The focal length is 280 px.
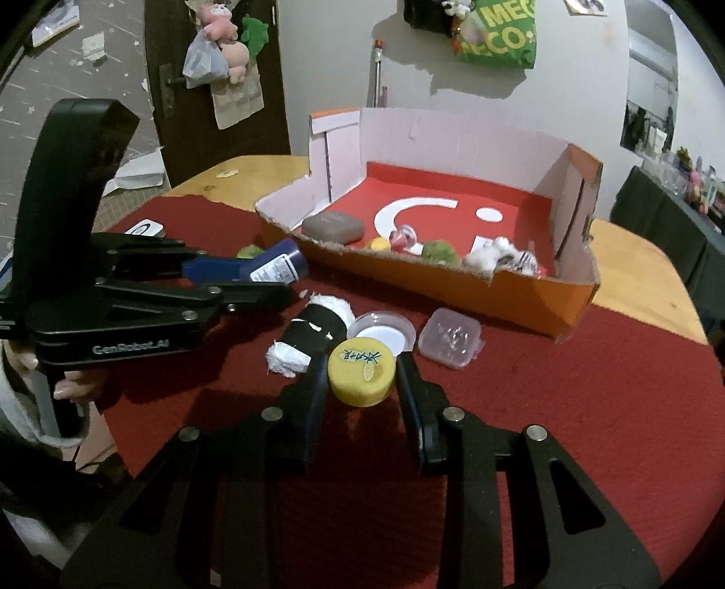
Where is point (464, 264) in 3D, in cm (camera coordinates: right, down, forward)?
(8.8, -2.1, 22.3)

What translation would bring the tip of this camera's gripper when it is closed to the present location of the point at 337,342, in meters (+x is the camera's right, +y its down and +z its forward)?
(-0.014, -0.005, 0.033)

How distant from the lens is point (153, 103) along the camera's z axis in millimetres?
692

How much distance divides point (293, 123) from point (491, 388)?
1.704m

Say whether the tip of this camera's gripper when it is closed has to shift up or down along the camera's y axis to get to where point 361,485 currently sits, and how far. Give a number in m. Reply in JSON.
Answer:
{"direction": "down", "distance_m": 0.058}

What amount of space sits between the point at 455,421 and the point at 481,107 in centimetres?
128.9

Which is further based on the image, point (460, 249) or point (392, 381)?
point (460, 249)

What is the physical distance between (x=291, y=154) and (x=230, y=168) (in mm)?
1181

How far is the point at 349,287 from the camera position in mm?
217

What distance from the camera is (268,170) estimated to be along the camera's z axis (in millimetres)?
487

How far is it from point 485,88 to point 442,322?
3.973 ft

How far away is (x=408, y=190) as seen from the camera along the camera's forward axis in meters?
0.349

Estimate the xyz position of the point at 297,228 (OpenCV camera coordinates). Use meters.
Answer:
(-0.065, -0.064, 0.280)

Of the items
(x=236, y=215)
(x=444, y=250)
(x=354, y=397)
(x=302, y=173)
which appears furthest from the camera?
(x=302, y=173)

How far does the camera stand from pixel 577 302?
0.444ft

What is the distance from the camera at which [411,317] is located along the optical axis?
190 millimetres

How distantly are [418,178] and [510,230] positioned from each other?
14.2 centimetres

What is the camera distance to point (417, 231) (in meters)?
0.273

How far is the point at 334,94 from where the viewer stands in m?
1.192

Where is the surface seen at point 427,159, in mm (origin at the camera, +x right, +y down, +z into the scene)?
(88, -168, 328)

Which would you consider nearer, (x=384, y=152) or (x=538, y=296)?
(x=538, y=296)

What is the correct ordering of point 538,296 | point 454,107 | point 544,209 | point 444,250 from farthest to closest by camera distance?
point 454,107 > point 544,209 > point 444,250 > point 538,296

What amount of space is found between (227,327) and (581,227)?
29.8 centimetres

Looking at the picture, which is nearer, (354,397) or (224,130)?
(354,397)

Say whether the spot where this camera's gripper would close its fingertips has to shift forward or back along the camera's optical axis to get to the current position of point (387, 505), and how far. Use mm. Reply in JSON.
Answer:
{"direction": "back", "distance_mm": 27}

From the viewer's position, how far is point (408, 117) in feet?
1.000

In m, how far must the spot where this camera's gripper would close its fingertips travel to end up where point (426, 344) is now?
0.052
